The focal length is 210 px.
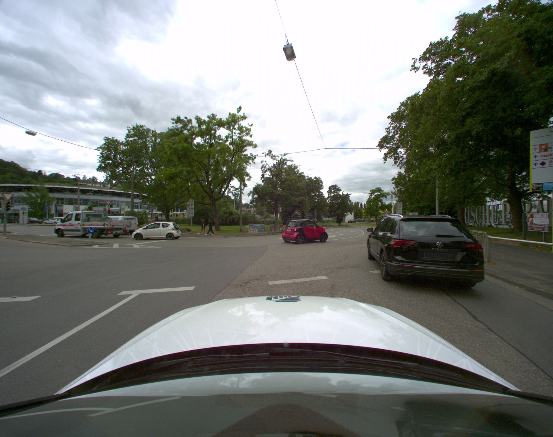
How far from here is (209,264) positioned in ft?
23.2

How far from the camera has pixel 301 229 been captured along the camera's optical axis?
12.8m

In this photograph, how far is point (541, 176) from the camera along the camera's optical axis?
337 inches

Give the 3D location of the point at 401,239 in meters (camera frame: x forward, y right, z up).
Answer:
(4.43, 2.60, -0.48)

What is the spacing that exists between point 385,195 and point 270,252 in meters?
69.6

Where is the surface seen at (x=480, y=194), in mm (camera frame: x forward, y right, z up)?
(25662, 24846, 2752)

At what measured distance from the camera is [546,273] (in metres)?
5.43

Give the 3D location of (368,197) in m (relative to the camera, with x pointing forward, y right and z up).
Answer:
(72.03, 30.53, 6.78)

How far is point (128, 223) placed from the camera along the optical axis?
18709 millimetres

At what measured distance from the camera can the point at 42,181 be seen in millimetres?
68412

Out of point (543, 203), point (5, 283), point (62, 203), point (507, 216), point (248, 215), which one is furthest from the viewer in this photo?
point (62, 203)

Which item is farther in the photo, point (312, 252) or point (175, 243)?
point (175, 243)

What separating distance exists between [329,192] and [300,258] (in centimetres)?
5727

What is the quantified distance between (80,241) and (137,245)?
5497mm

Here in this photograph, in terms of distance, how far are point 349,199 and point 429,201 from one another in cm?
2885

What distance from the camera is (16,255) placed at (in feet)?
30.7

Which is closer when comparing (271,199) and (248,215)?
(271,199)

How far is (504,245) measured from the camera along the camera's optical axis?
1078 cm

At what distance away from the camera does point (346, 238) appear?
53.6ft

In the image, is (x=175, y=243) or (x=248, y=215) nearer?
(x=175, y=243)

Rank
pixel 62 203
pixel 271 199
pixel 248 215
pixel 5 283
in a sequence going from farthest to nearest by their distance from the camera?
pixel 62 203 → pixel 248 215 → pixel 271 199 → pixel 5 283

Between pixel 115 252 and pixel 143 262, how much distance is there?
145 inches

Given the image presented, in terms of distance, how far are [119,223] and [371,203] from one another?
6936 centimetres
